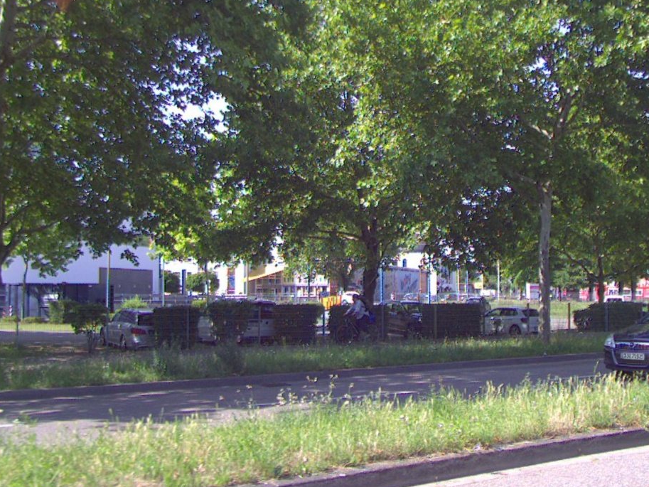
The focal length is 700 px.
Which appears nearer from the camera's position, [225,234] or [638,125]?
[638,125]

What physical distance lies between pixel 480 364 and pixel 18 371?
30.8 feet

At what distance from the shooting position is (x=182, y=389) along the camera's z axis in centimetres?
1170

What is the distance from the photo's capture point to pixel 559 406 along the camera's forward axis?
672 centimetres

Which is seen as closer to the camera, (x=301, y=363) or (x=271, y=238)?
(x=301, y=363)

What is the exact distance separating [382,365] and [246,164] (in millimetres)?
14108

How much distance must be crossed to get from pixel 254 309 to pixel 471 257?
12.0m

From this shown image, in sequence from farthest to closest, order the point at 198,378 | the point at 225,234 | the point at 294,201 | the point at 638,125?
1. the point at 294,201
2. the point at 225,234
3. the point at 638,125
4. the point at 198,378

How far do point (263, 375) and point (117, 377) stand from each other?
8.92ft

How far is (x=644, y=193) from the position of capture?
108ft

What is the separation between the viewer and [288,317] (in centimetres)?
2437

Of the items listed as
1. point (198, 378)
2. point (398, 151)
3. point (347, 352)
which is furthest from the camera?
point (398, 151)

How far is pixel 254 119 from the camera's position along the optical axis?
14.6m

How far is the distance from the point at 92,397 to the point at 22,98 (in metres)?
5.78

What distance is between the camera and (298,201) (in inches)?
1185

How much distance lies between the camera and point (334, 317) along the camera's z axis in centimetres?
2540

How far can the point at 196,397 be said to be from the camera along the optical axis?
10.2 meters

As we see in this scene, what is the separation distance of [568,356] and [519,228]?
1656 centimetres

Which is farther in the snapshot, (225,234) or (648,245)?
(648,245)

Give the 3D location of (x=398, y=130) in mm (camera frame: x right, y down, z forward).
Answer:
(2062, -3014, 19747)

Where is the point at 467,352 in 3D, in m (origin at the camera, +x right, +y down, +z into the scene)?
(3.33, 2.44, 16.25)

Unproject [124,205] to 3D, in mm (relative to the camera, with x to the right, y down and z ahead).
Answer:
(-6451, -1178, 22559)

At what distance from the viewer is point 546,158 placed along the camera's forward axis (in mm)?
19761
